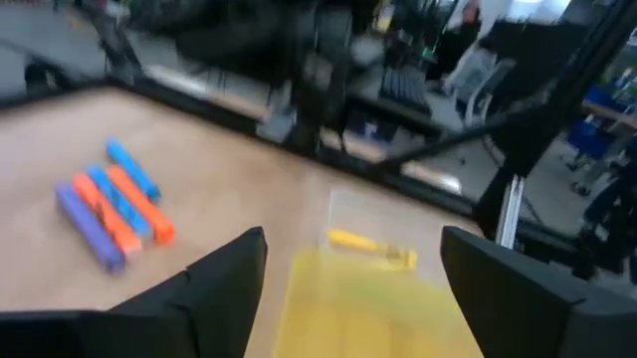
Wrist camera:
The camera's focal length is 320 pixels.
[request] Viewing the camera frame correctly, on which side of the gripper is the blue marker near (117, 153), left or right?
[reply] left
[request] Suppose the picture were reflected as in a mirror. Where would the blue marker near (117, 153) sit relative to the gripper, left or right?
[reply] right
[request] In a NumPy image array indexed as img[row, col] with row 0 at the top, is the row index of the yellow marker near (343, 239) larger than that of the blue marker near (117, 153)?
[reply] yes
